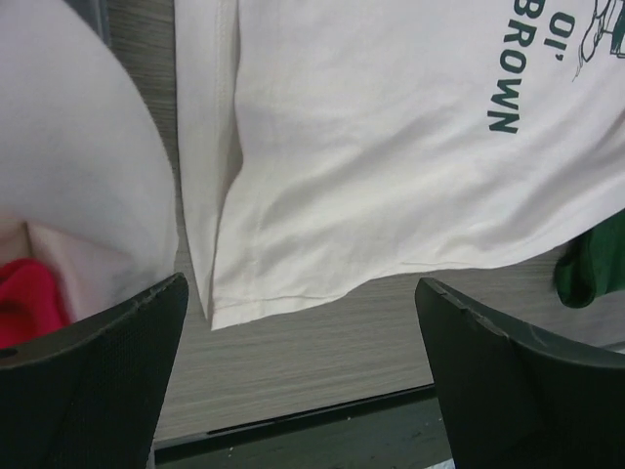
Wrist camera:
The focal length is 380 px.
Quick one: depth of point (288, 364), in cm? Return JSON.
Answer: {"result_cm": 28.6}
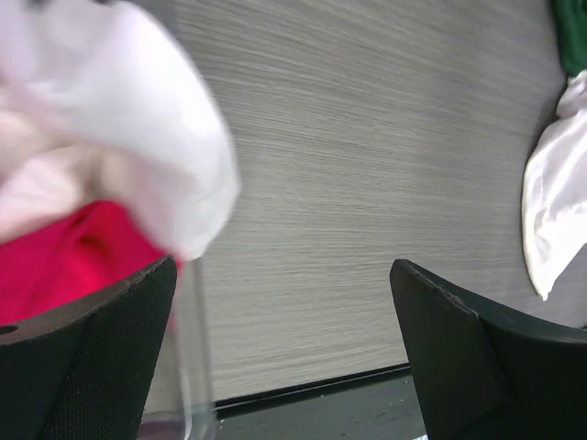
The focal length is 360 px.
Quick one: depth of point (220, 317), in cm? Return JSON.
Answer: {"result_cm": 28.8}
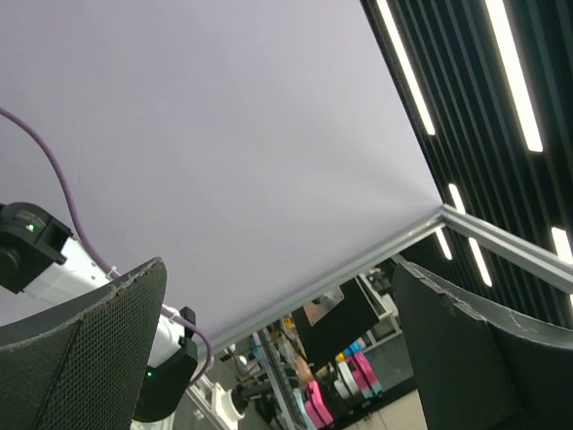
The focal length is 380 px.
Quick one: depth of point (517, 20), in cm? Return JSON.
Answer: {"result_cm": 169.8}
